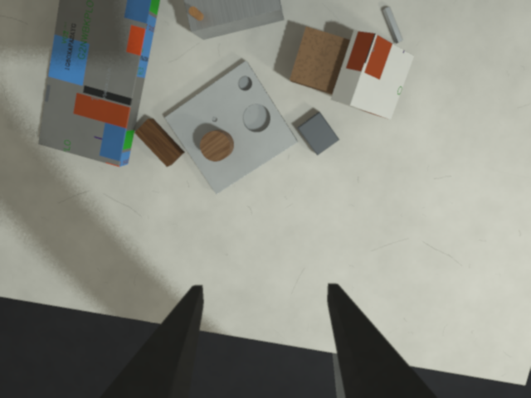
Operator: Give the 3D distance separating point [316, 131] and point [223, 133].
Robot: 98 mm
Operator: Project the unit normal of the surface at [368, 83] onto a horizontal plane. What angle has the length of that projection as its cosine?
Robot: 44 degrees
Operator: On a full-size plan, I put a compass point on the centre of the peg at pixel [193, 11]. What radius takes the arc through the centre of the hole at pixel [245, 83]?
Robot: 71 mm
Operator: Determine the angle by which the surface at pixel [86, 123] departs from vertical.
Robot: 90 degrees
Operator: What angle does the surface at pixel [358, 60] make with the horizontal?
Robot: 44 degrees
